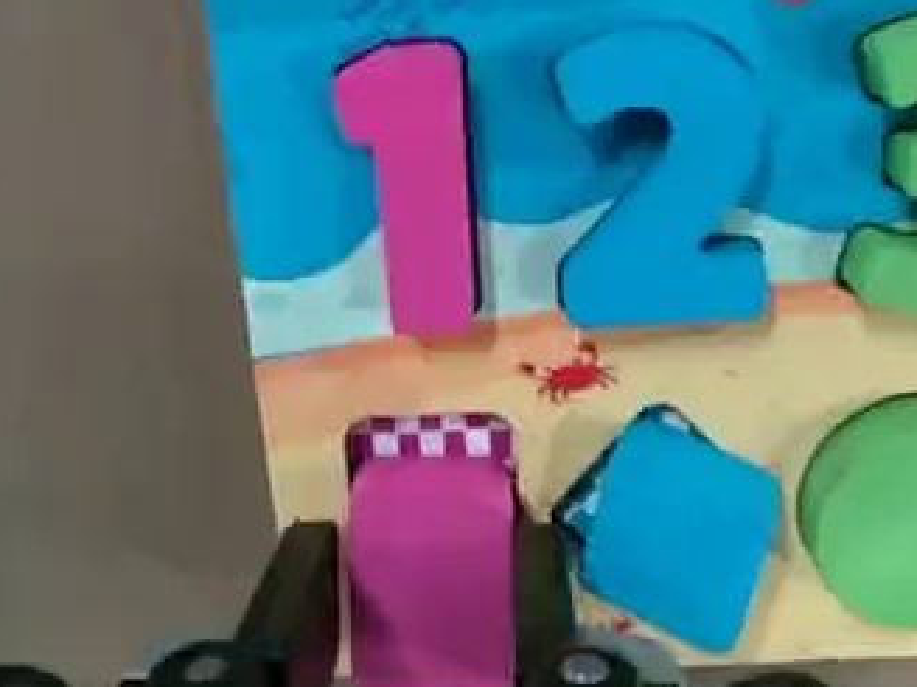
The distance from the camera to the blue square is 6.1 inches.
The breadth of the blue square is about 1.1 inches.
